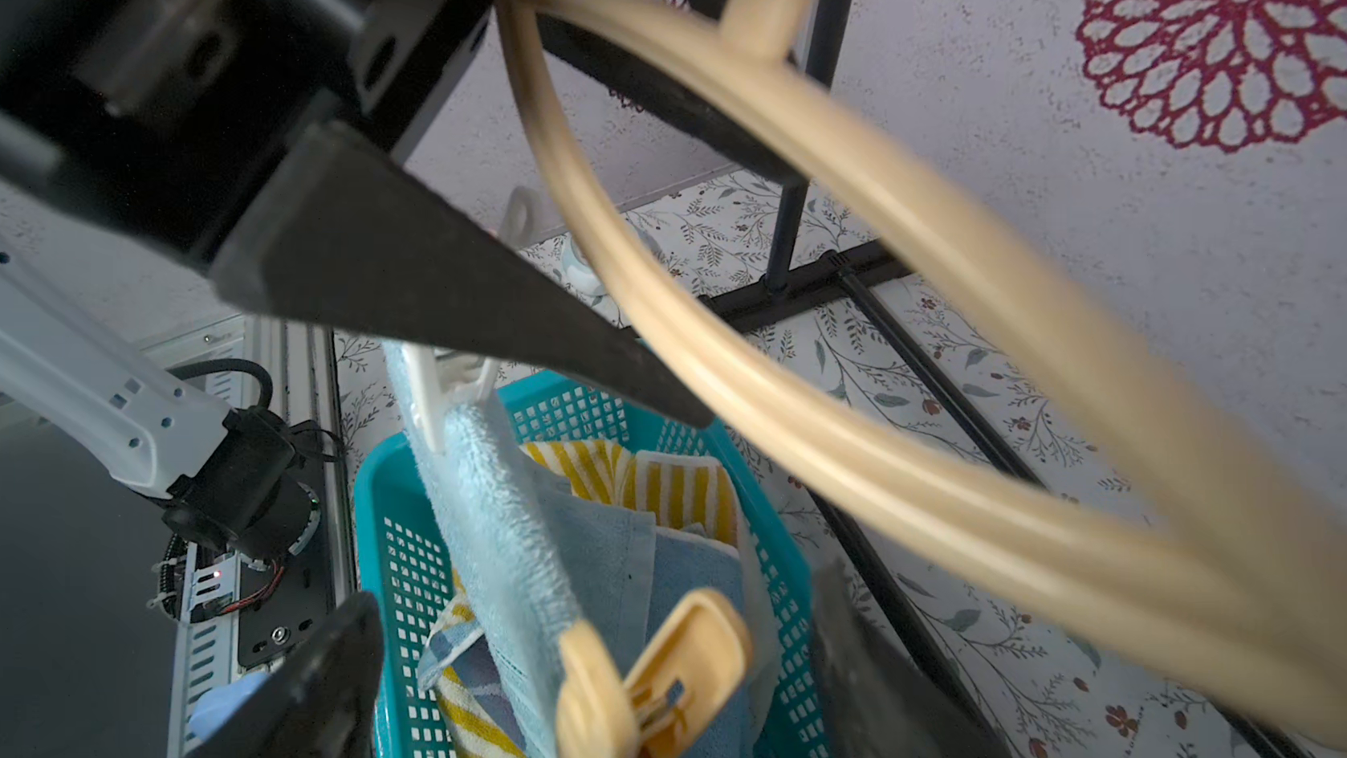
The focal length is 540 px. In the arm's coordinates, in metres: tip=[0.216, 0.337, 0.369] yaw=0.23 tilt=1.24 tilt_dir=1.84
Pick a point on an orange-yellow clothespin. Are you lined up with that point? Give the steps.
Orange-yellow clothespin: pixel (655, 691)
Where the gripper would land if lowered straight down: (602, 626)
Error right in the image: about 0.009 m
Error up in the image: about -0.008 m
Image right, in the arm's axes = (cos(yaw), sin(yaw)) = (cos(0.23), sin(0.23)) = (0.974, 0.228)
Image up, in the arm's axes = (-sin(yaw), cos(yaw)) = (-0.228, 0.974)
Move = error right * image right + error up * image up = 0.009 * (0.974, 0.228) + (-0.008) * (-0.228, 0.974) = (0.011, -0.006) m
Goal = tip + move = (0.216, 0.337) + (0.011, -0.006) = (0.227, 0.331) m
Distance to move = sqrt(0.011^2 + (-0.006)^2) = 0.013 m
Lined up (within 0.02 m)? 0.013 < 0.02, so yes
